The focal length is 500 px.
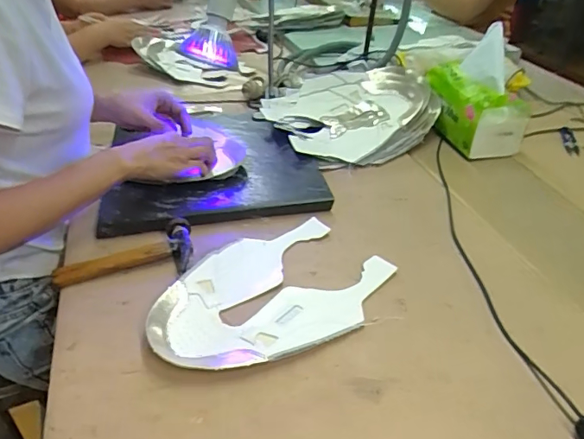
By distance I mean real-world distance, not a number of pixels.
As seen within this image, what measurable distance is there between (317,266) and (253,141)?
0.984 feet

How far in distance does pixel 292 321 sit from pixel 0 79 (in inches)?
14.17

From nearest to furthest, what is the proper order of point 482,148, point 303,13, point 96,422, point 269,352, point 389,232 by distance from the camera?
point 96,422, point 269,352, point 389,232, point 482,148, point 303,13

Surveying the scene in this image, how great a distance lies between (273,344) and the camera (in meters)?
0.476

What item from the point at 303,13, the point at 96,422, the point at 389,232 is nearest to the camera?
the point at 96,422

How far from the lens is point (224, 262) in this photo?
0.578 metres

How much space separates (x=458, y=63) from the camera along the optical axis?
0.843 m

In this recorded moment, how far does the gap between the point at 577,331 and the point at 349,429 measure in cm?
27.3

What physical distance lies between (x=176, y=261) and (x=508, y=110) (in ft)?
1.765

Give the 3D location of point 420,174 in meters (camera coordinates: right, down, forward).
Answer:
(0.192, -0.067, 0.745)

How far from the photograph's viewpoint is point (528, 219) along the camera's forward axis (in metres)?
0.668

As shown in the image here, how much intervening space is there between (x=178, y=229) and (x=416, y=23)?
1170 mm

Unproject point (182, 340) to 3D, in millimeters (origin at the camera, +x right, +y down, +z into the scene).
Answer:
(-106, 117, 484)

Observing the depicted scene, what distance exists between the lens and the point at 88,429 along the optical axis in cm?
41.1

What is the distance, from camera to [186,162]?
25.73 inches

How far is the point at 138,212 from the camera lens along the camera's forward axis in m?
0.631

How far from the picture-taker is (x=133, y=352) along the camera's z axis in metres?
0.475

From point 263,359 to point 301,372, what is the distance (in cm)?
3.7

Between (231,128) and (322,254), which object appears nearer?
(322,254)

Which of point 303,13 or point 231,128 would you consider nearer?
point 231,128

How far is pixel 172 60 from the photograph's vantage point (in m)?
1.062

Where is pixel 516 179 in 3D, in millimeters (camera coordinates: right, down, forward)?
(335, -60, 743)

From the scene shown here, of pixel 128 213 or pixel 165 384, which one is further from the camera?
pixel 128 213
